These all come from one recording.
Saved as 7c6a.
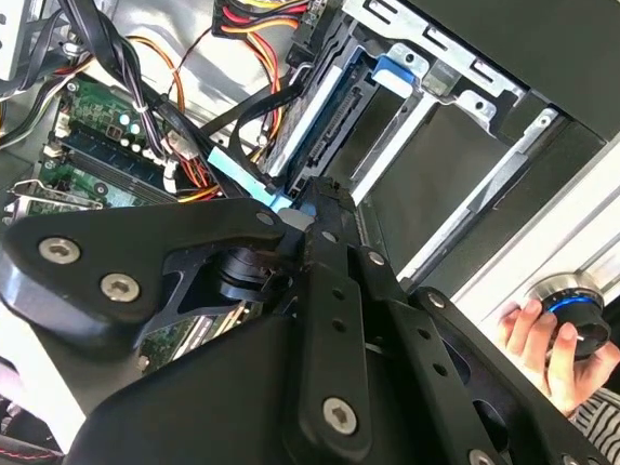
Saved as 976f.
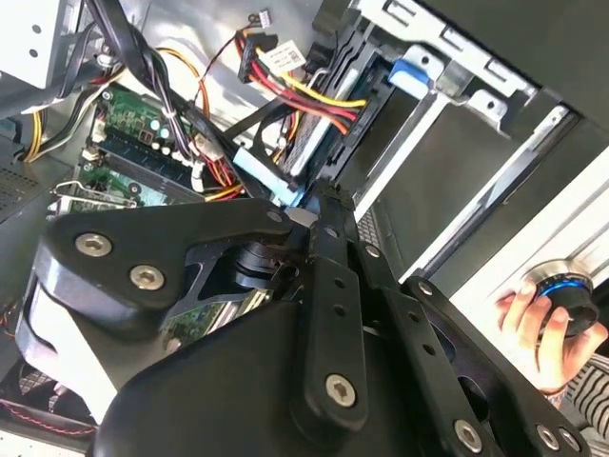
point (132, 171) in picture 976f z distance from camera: 12.4 inches.
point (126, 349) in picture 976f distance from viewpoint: 2.6 inches.
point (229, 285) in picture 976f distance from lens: 4.2 inches.
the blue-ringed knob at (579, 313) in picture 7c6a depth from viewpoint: 15.6 inches.
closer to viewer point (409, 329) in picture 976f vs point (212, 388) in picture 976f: Point (212, 388) in picture 976f.
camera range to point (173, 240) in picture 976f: 3.3 inches.
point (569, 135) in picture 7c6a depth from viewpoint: 6.6 inches.
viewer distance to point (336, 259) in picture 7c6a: 4.4 inches.
